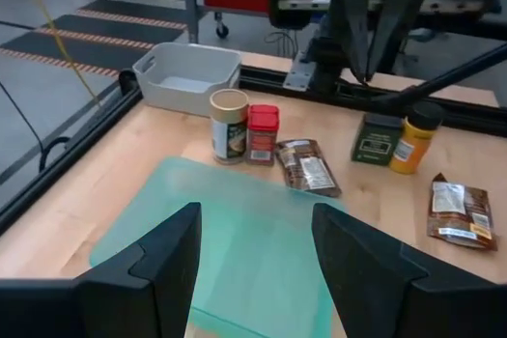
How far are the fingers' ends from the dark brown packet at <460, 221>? Close to 44.8 centimeters.
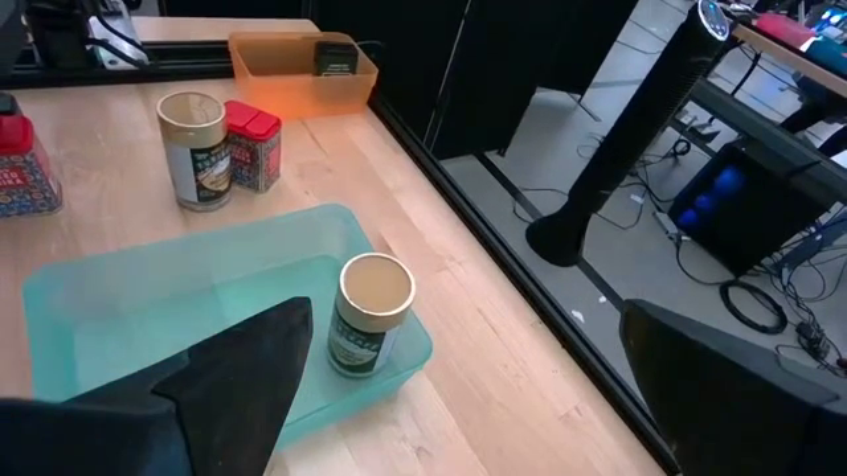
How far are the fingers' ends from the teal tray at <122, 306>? Close to 37.2 centimeters.
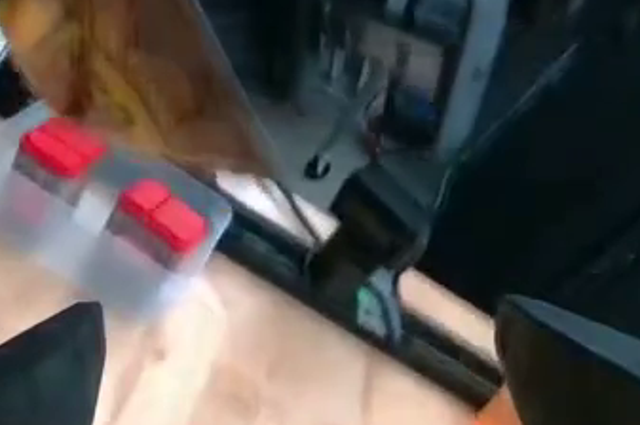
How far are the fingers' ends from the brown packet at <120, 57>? Close to 11.8 centimeters.
